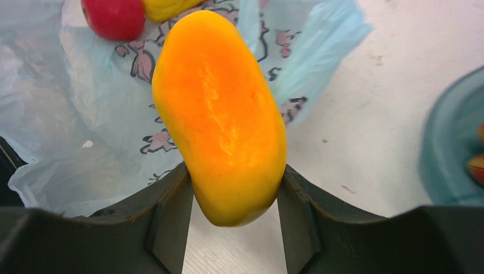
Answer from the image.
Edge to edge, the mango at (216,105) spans 5.5 centimetres.
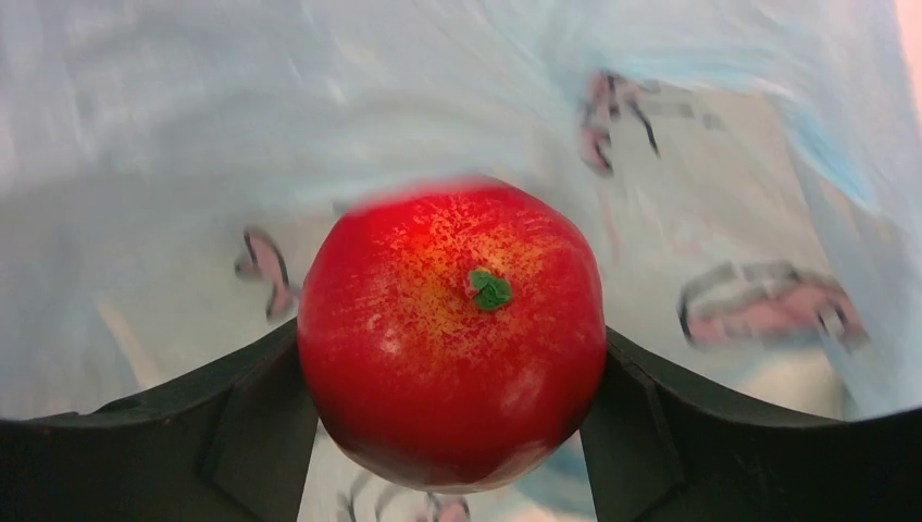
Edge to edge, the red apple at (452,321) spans 6.7 centimetres.
